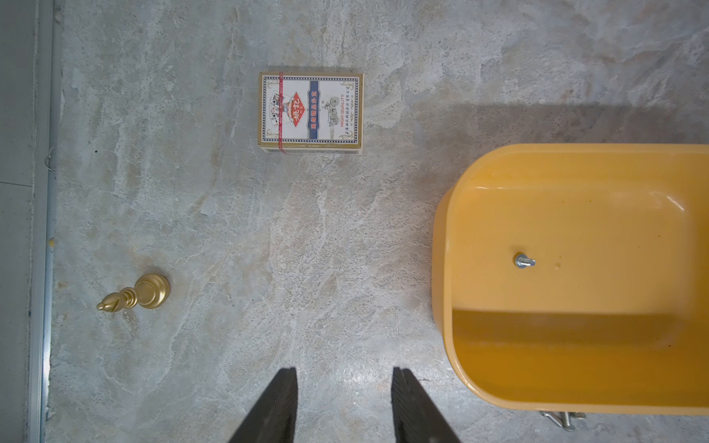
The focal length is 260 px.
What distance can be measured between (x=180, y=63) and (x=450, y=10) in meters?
0.244

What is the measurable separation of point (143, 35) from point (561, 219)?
1.312ft

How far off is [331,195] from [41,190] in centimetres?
28.3

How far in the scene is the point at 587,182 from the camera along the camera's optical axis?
0.233 meters

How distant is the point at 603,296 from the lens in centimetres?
23.5

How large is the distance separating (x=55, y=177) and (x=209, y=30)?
191mm

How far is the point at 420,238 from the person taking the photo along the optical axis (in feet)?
0.779

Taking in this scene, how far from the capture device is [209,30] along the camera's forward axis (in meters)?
0.237

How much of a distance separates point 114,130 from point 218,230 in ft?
0.422

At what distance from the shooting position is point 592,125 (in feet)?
0.788

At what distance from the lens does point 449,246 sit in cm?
17.3

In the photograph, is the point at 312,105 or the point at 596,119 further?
the point at 596,119

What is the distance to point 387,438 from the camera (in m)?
0.234

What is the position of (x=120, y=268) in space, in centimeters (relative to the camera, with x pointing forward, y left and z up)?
(23.3, 21.3, -4.0)

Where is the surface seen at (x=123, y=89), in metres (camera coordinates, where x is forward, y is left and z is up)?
(0.235, 0.209, 0.112)

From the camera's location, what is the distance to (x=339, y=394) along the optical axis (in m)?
0.234

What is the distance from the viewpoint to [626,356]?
225mm

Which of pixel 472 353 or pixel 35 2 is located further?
pixel 35 2

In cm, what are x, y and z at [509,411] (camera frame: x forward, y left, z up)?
(23.6, -13.8, -15.9)

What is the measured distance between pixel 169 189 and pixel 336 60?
18.5 cm

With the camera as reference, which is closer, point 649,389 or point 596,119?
point 649,389
